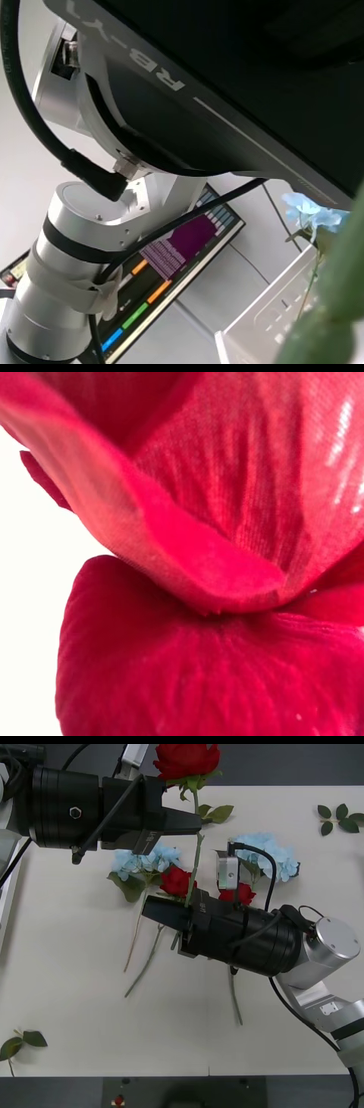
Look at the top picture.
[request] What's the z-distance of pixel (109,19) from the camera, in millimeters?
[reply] 77 mm
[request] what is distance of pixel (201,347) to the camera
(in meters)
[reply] 2.210 m
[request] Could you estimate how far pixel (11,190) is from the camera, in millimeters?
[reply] 2295 mm
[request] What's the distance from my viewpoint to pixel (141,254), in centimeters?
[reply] 189.8 cm
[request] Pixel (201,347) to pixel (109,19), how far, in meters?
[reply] 2.356 m
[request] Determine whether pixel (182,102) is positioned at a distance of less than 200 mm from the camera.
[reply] Yes
